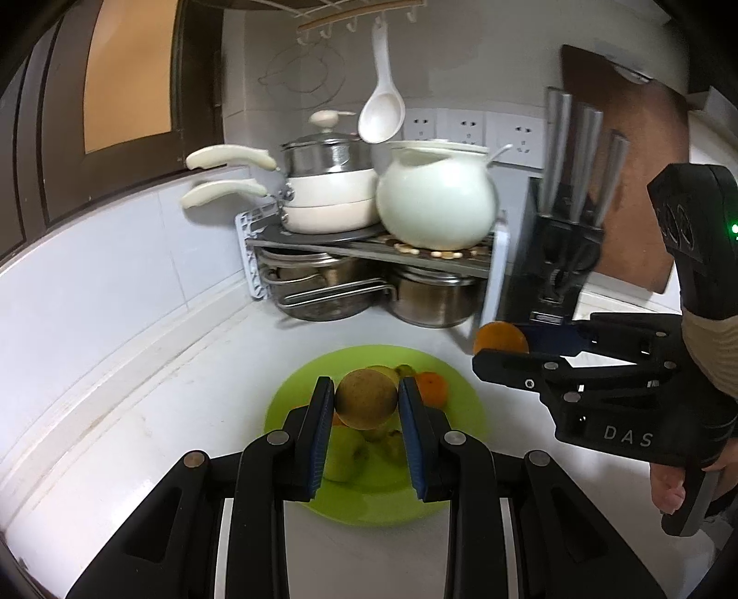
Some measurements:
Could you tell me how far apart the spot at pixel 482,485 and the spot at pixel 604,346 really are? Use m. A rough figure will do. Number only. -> 0.13
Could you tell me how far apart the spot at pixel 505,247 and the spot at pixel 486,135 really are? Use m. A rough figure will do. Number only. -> 0.26
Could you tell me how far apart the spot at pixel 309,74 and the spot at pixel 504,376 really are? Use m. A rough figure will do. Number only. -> 0.53
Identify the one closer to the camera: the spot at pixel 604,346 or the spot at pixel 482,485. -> spot at pixel 482,485
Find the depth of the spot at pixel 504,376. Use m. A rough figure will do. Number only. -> 0.13
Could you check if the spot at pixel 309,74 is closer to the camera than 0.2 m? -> nope
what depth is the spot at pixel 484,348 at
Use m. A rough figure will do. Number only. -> 0.15
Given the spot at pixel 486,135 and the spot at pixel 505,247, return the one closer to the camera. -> spot at pixel 505,247
